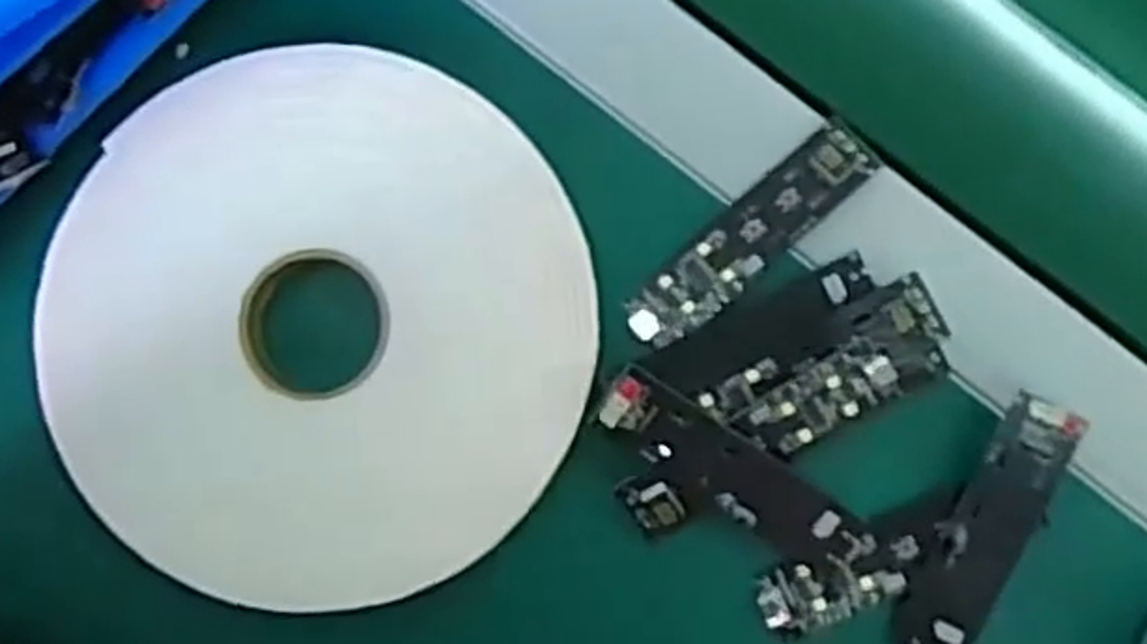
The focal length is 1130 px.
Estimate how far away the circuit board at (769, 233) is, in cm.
36.0
